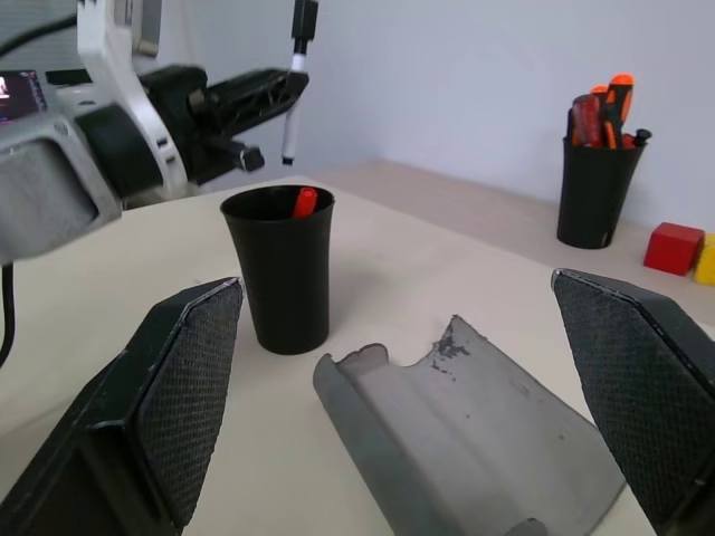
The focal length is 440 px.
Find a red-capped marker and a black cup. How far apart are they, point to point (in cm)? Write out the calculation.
Red-capped marker: pixel (303, 202), depth ~ 26.3 cm
Black cup: pixel (282, 268), depth ~ 28.8 cm
Gap across the image ~ 4.3 cm
Depth gap = 28.8 - 26.3 = 2.5 cm
Total distance = sqrt(gap across the image**2 + depth gap**2) = sqrt(4.3**2 + 2.5**2) = 5.0 cm
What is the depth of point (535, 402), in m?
0.270
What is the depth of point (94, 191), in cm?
20.8
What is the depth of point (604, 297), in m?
0.081
